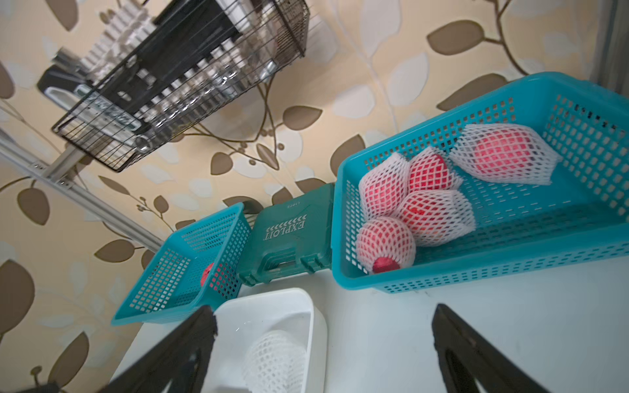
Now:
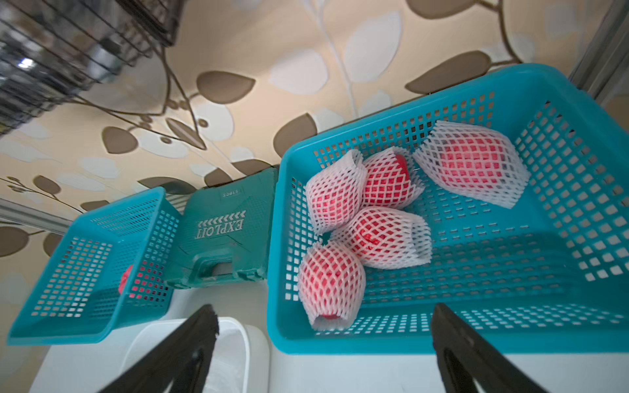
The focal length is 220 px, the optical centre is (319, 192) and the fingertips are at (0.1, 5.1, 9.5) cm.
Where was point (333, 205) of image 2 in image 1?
[382, 192]
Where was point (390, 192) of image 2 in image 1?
[432, 179]
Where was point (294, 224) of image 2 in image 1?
[350, 212]
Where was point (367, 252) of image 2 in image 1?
[414, 222]
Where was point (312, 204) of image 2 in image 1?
[365, 194]
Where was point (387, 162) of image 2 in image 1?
[426, 157]
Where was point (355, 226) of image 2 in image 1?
[403, 206]
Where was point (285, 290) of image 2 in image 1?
[345, 254]
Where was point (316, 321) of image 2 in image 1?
[374, 266]
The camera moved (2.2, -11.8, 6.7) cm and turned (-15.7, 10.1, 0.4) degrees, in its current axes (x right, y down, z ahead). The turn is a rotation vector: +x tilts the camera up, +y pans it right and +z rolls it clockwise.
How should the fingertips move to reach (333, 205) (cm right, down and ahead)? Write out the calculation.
Same point in image 1: (382, 192)
Lens distortion: small
Corrected for the turn = (382, 192) rotated by (15.7, -10.1, -0.4) degrees = (343, 131)
Parallax in y = 131 - 205 = -74 px
Pixels from centre = 131 - 192 = -61 px
Depth = (focal length · move down - pixels from centre · move ahead) / parallax = (220 · (-11.8) - (-61) · 6.7) / (-74) = (-2596 - (-408.7)) / (-74) = -2187.3 / (-74) = 29.6 cm
Right of the camera ≈ 1.8 cm
Down from the camera ≈ 1.6 cm
Offset = (right, down, depth) - fingertips = (1.8, 1.6, 29.6) - (0.1, 5.1, 9.5) = (1.7, -3.5, 20.1) cm
Is that point where the fingertips would close? no
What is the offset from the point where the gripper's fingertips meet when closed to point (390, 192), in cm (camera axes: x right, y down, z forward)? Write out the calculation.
Same point in image 1: (432, 179)
Lens distortion: small
Corrected for the turn = (432, 179) rotated by (15.7, -10.1, -0.4) degrees = (391, 118)
Parallax in y = 118 - 192 = -74 px
Pixels from centre = 118 - 192 = -74 px
Depth = (focal length · move down - pixels from centre · move ahead) / parallax = (220 · (-11.8) - (-74) · 6.7) / (-74) = (-2596 - (-495.8)) / (-74) = -2100.2 / (-74) = 28.4 cm
Right of the camera = (x - centre x) · depth / focal length = (390 - 319) · 28.4 / 220 = 9.2 cm
Down from the camera = (y - centre y) · depth / focal length = (192 - 192) · 28.4 / 220 = 0.0 cm
Offset = (right, down, depth) - fingertips = (9.2, 0.0, 28.4) - (0.1, 5.1, 9.5) = (9.1, -5.1, 18.9) cm
Is that point where the fingertips would close? no
